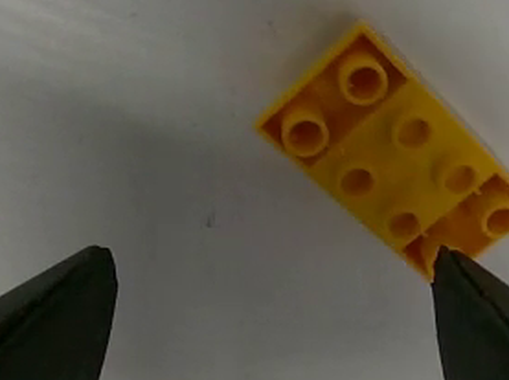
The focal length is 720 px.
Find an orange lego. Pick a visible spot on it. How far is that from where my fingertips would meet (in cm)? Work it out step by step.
Where the fingertips would meet: at (273, 263), depth ≈ 14.9 cm
Orange lego: at (359, 122), depth ≈ 15.1 cm
Forward = object depth - fingertip depth = 15.1 - 14.9 = 0.2 cm
Right of the fingertips ≈ 1.8 cm
Down from the fingertips ≈ -2.9 cm
Straight-line distance = sqrt(forward^2 + right^2 + down^2) = sqrt(0.2^2 + 1.8^2 + (-2.9)^2) = 3.4 cm
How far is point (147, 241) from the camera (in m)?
0.182
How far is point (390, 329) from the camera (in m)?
0.206
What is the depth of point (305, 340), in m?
0.205
